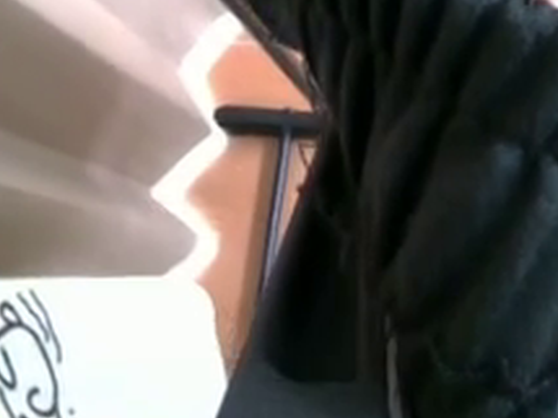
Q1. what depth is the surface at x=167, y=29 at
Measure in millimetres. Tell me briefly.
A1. From the viewpoint of this photo, the surface at x=167, y=29 is 1262 millimetres away.

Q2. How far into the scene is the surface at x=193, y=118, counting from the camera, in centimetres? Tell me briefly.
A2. The z-distance from the camera to the surface at x=193, y=118 is 125.3 centimetres.

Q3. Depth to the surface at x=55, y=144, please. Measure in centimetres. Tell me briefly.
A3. Looking through the camera, the surface at x=55, y=144 is about 104.0 centimetres away.

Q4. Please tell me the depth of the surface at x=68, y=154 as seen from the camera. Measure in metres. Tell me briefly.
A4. In camera coordinates, the surface at x=68, y=154 has a depth of 1.072 metres.

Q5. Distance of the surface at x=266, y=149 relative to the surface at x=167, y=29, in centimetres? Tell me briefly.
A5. Straight-line distance, the surface at x=167, y=29 to the surface at x=266, y=149: 23.0 centimetres.

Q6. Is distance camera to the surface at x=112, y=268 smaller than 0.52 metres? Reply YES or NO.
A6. NO

